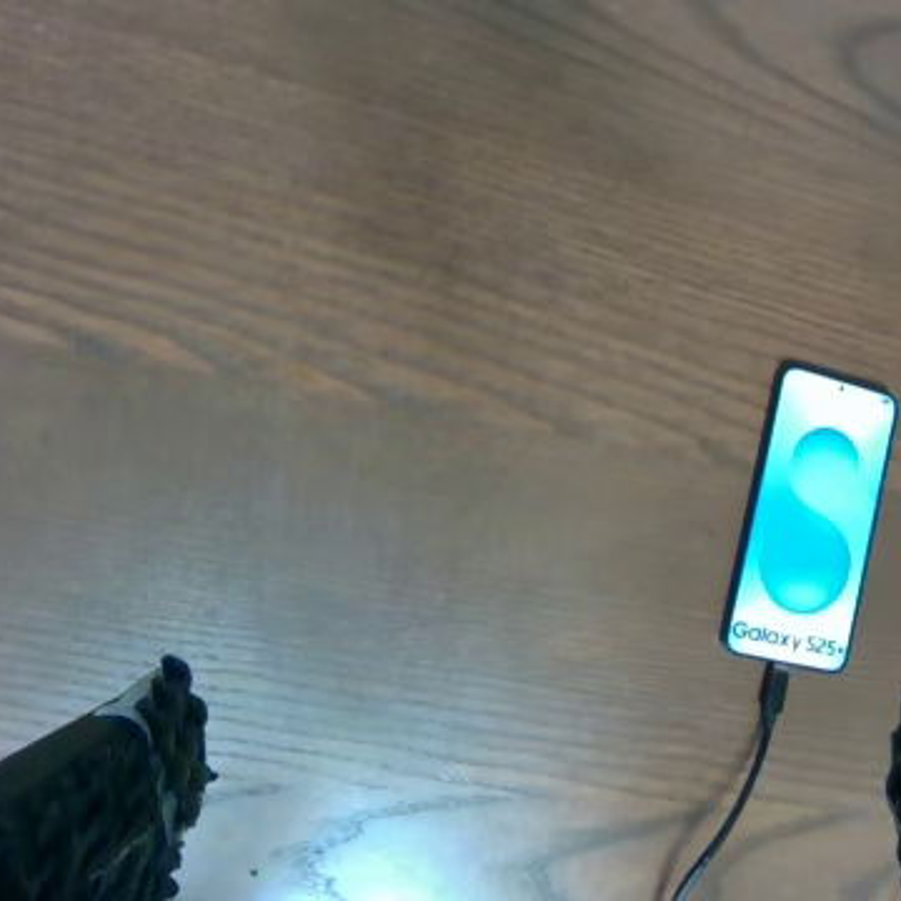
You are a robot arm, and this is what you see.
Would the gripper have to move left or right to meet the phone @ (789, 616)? right
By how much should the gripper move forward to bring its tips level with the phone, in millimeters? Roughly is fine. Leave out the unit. 284
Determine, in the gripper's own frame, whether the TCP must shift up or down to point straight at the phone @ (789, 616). down
